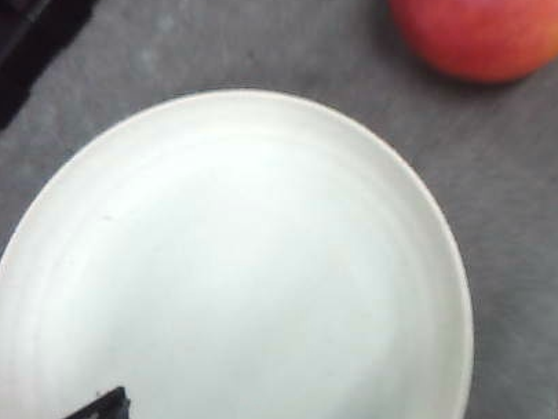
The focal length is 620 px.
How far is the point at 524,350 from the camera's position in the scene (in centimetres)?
23.7

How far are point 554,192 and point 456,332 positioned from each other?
75 millimetres

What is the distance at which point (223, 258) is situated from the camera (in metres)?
0.28

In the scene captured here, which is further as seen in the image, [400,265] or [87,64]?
[87,64]

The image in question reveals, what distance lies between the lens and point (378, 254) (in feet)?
0.83

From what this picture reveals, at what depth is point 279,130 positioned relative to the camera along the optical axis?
0.888 feet

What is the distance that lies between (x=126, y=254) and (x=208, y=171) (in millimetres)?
53

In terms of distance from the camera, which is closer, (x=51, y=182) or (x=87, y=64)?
(x=51, y=182)

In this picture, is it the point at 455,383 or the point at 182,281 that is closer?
the point at 455,383

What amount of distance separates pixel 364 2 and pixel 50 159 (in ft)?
0.56

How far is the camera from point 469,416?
0.24 meters

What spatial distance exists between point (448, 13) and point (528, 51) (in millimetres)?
34

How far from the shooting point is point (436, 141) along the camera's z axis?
0.27 metres

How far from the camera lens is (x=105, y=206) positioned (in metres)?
0.29

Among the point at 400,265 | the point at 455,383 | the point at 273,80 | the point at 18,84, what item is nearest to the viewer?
the point at 455,383

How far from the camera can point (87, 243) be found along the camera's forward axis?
29.3 cm

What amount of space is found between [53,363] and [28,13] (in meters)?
0.16

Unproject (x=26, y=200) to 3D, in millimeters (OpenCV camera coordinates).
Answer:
(-122, -4, 322)

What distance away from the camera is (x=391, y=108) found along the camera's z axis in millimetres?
278

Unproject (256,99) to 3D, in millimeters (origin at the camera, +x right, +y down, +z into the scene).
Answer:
(-9, -46, 270)

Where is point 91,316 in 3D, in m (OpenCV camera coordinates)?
(-0.083, 0.048, 0.288)

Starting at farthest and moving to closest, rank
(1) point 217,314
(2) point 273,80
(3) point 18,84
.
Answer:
(3) point 18,84, (2) point 273,80, (1) point 217,314

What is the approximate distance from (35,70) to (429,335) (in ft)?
0.77
